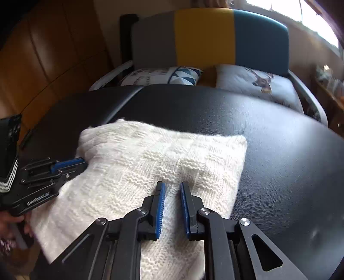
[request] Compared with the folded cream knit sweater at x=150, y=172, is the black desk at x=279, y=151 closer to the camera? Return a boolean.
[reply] False
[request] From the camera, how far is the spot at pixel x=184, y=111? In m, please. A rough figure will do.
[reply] Around 0.31 m.
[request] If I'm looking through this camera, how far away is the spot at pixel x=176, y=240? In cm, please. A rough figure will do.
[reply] Around 9 cm.
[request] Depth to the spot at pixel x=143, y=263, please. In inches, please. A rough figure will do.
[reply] Around 3 in.
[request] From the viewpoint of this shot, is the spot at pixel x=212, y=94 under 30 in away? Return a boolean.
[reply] True
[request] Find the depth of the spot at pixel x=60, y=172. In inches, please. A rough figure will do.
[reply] Around 5 in.
